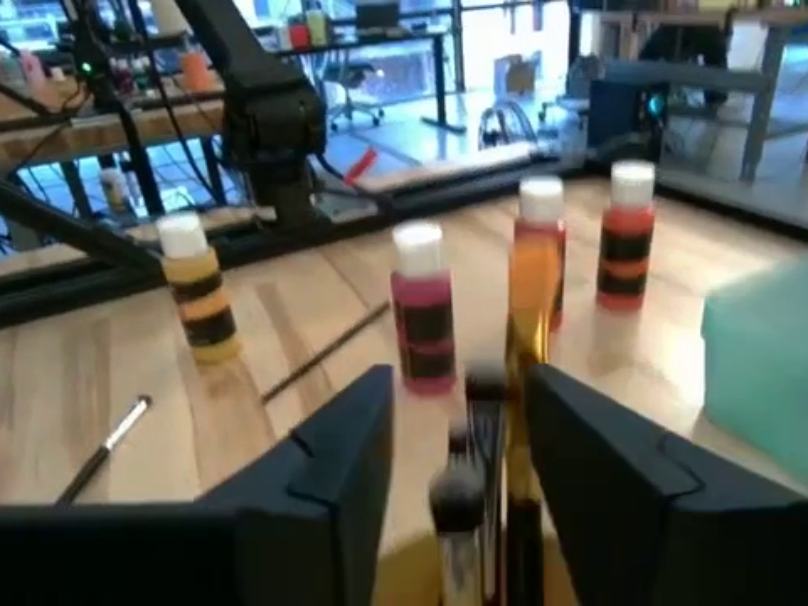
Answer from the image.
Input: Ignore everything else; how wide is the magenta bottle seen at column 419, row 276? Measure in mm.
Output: 32 millimetres.
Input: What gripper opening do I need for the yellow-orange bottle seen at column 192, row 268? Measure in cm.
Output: 3.1 centimetres.
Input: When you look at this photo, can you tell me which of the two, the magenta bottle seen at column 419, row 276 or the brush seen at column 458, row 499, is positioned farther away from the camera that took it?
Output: The magenta bottle.
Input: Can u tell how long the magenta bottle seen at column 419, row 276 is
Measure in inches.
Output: 4.0 inches.
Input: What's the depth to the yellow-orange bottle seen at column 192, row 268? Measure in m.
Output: 0.343 metres.
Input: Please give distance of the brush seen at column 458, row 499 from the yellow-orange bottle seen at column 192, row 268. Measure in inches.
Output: 11.3 inches.
